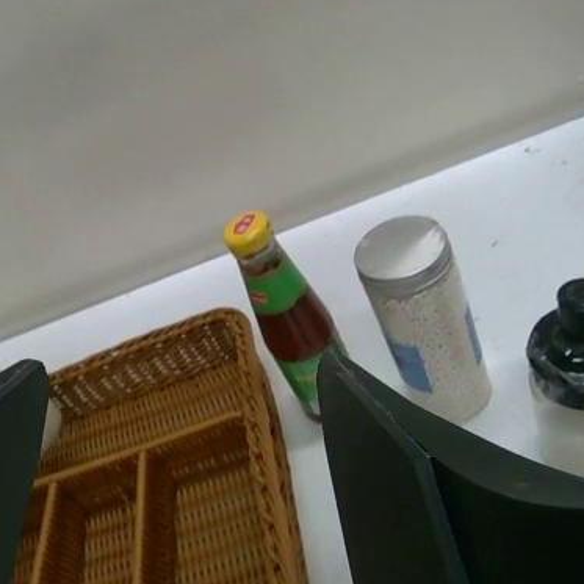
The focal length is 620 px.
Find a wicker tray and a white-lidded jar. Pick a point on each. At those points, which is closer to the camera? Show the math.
Wicker tray: pixel (162, 550), depth ≈ 44.0 cm
White-lidded jar: pixel (406, 265), depth ≈ 36.4 cm
Compare the depths: 36.4 < 44.0
Closer: white-lidded jar
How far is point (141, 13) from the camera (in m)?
0.58
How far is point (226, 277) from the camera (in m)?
0.69
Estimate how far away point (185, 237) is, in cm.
75.2
